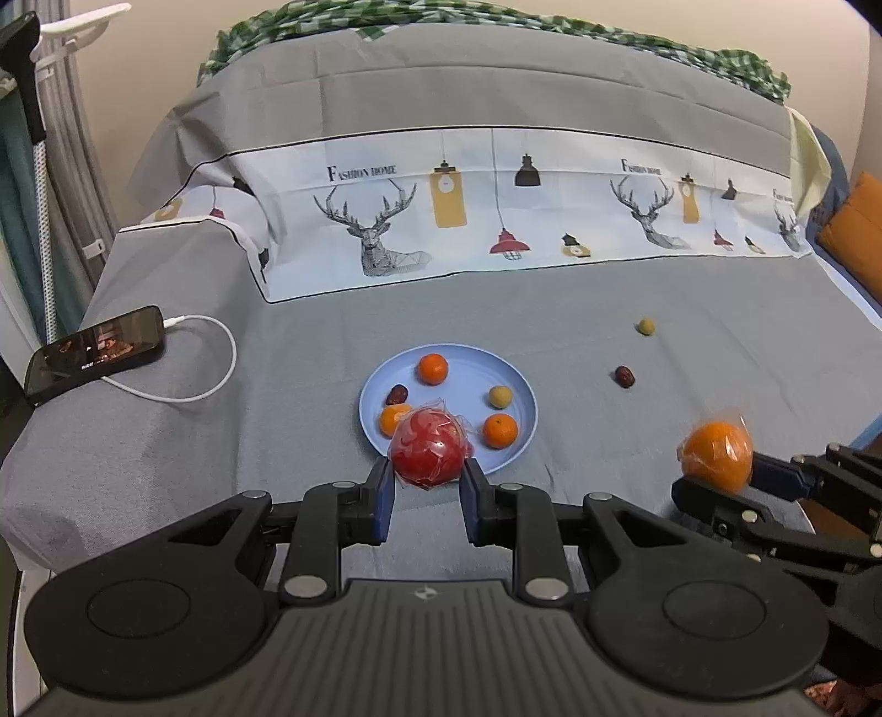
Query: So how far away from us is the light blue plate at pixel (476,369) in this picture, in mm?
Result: It's roughly 515 mm from the lens.
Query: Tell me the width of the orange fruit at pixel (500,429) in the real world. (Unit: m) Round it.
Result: The orange fruit at pixel (500,429): about 0.04 m.
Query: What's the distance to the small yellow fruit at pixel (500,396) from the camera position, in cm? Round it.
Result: Close to 47 cm.
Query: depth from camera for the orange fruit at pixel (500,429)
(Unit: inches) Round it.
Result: About 17 in.
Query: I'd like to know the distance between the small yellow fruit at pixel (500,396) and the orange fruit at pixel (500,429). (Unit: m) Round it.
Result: My estimate is 0.06 m.
